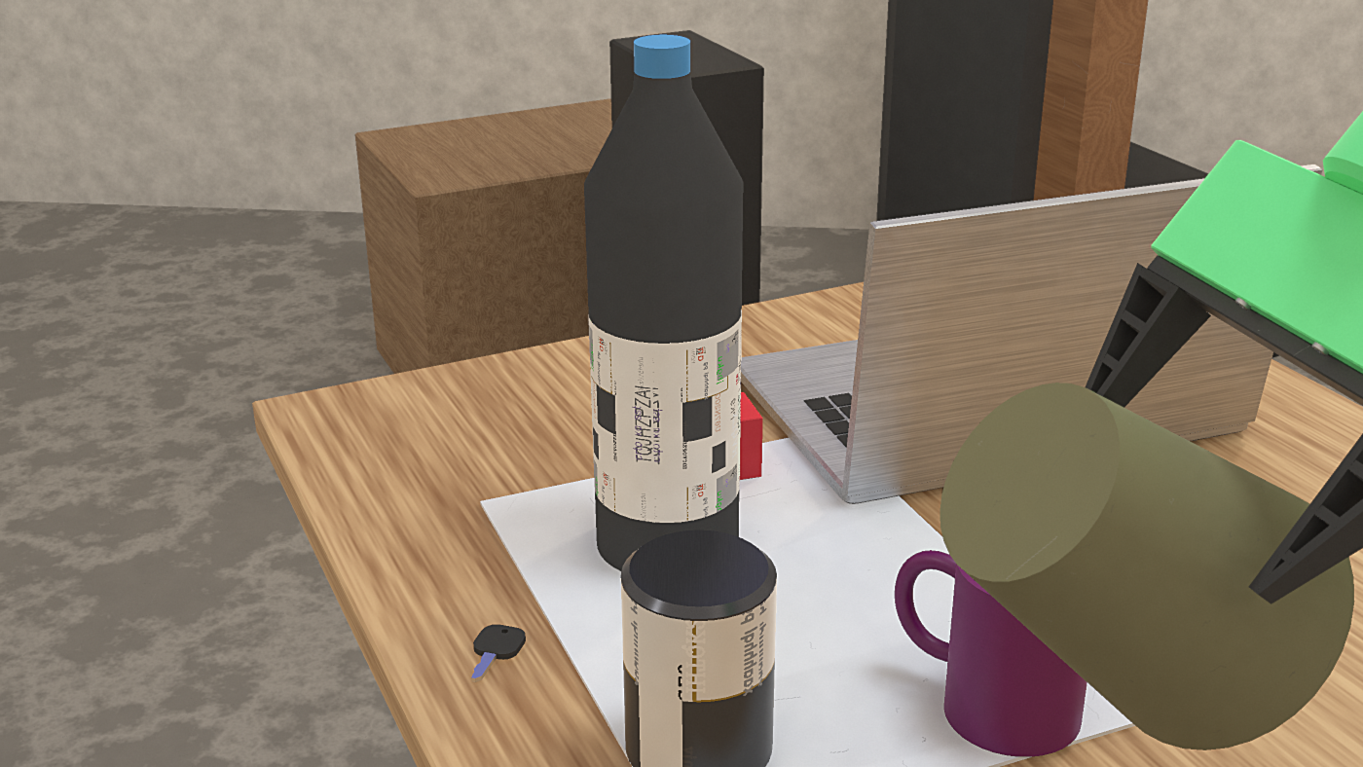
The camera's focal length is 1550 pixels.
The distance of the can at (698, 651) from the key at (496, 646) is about 19 centimeters.
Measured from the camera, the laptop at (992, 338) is 96 centimeters away.
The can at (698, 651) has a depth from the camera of 71 centimeters.
